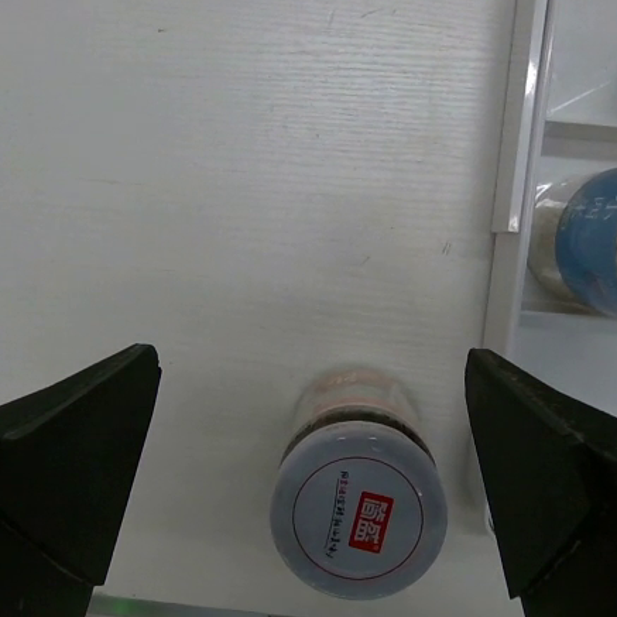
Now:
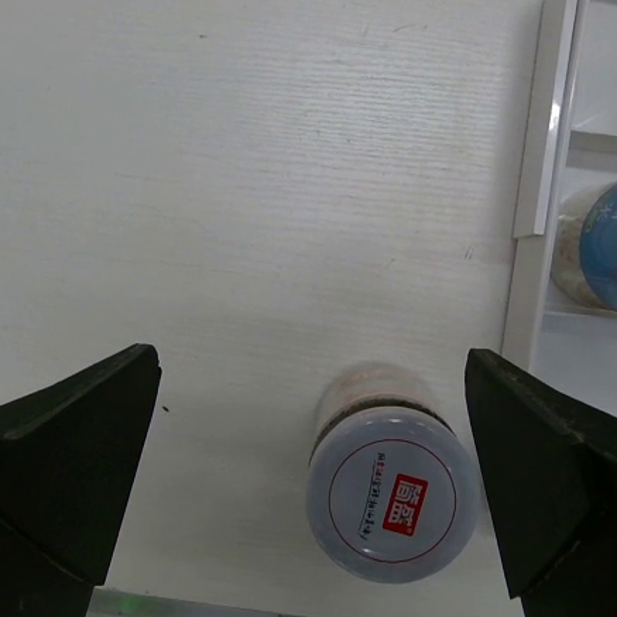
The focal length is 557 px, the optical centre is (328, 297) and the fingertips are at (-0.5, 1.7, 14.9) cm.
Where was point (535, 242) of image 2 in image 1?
[511, 239]
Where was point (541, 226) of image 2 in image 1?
[515, 224]
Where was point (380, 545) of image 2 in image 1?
[347, 563]
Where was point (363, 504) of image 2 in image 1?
[328, 522]
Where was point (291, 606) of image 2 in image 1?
[280, 607]
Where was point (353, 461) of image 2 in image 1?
[316, 479]
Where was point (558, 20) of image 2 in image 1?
[531, 2]
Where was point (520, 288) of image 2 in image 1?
[498, 285]
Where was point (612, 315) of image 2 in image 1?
[589, 313]
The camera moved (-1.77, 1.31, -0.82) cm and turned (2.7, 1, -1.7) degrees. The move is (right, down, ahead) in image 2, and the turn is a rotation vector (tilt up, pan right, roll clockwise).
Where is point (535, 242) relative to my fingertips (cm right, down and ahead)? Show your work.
Same point in image 1: (511, 239)
Lens distortion: small
Corrected for the turn = (511, 239) rotated by (-2.7, -1, 1.7) degrees = (501, 271)
Shift in x = 501 - 535 = -34 px
Pixels from centre = 501 - 328 = 173 px
Depth = (focal length * move right - pixels from centre * move ahead) / shift = (557 * (-1.77) - 173 * (-0.82)) / (-34) = (-985.89 - (-141.86)) / (-34) = -844.03 / (-34) = 24.8 cm
Right of the camera = (x - centre x) * depth / focal length = (535 - 328) * 24.8 / 557 = 9.2 cm
Down from the camera = (y - centre y) * depth / focal length = (242 - 297) * 24.8 / 557 = -2.4 cm
Offset = (right, down, depth) - fingertips = (9.2, -2.4, 24.8) - (-0.5, 1.7, 14.9) = (9.7, -4.1, 9.9) cm
Between the fingers? no
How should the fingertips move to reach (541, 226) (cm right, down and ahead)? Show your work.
Same point in image 1: (515, 224)
Lens distortion: small
Corrected for the turn = (515, 224) rotated by (-2.7, -1, 1.7) degrees = (505, 256)
Shift in x = 505 - 541 = -36 px
Pixels from centre = 505 - 328 = 177 px
Depth = (focal length * move right - pixels from centre * move ahead) / shift = (557 * (-1.77) - 177 * (-0.82)) / (-36) = (-985.89 - (-145.14)) / (-36) = -840.75 / (-36) = 23.4 cm
Right of the camera = (x - centre x) * depth / focal length = (541 - 328) * 23.4 / 557 = 8.9 cm
Down from the camera = (y - centre y) * depth / focal length = (226 - 297) * 23.4 / 557 = -3.0 cm
Offset = (right, down, depth) - fingertips = (8.9, -3.0, 23.4) - (-0.5, 1.7, 14.9) = (9.4, -4.7, 8.5) cm
Between the fingers? no
